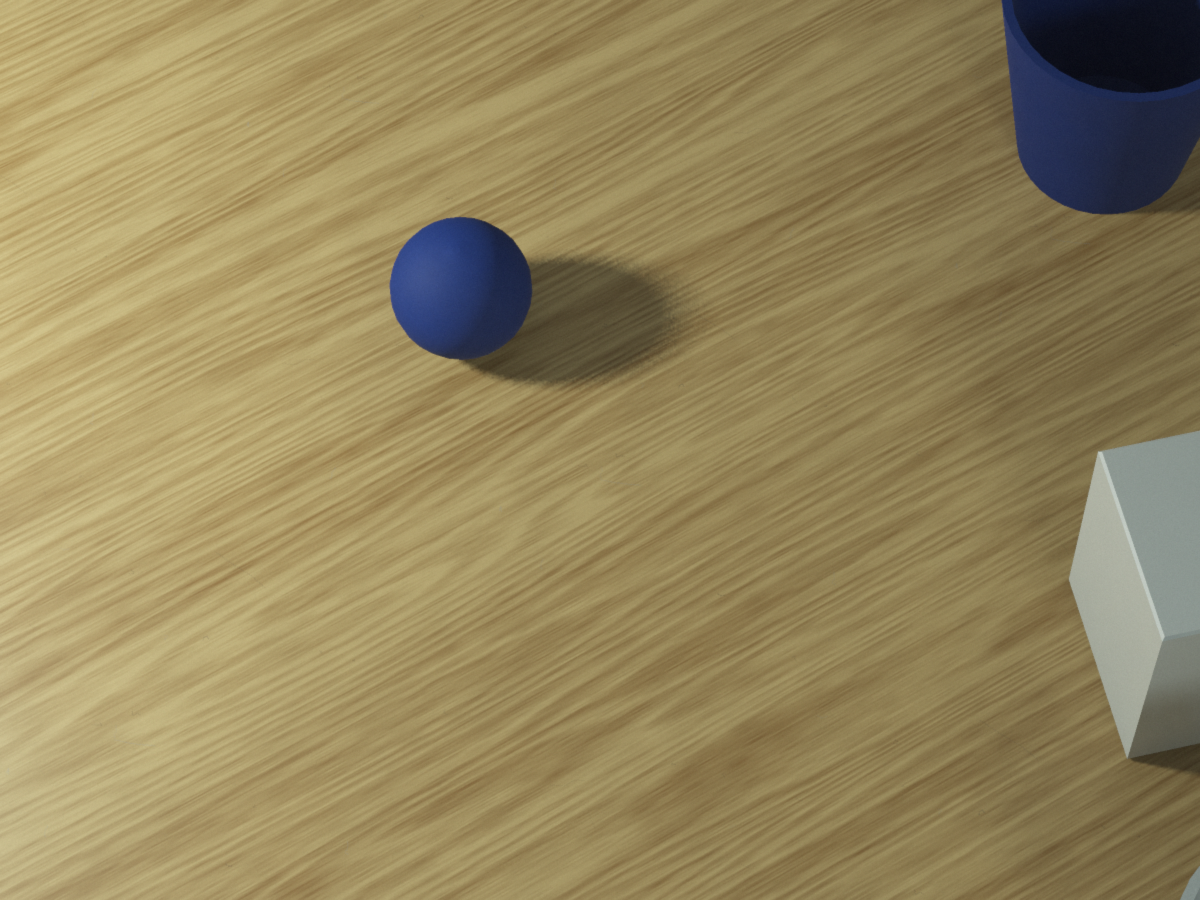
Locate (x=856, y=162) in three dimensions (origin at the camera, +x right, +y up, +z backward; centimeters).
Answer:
(8.1, 9.0, -100.1)

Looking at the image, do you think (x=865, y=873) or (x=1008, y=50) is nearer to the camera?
(x=865, y=873)

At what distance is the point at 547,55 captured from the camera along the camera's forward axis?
1024mm

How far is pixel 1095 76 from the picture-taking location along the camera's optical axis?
1.009 meters

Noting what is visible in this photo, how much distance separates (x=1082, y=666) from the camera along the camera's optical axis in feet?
3.002

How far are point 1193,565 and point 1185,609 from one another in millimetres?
13

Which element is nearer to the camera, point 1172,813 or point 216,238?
point 1172,813

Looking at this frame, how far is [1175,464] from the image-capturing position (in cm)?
85.7

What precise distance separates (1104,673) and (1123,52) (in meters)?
0.211

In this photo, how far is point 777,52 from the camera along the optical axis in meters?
1.022

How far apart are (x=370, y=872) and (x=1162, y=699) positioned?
8.82 inches

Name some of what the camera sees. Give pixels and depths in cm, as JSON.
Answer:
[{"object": "ball", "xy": [460, 288], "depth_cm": 93.5}]

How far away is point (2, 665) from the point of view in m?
0.924

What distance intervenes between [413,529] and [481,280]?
76 mm

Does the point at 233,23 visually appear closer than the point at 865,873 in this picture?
No

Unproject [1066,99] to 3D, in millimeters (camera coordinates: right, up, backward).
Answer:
(136, 102, -928)

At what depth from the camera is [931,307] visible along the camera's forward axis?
0.974 metres

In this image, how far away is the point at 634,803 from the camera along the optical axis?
89.8cm
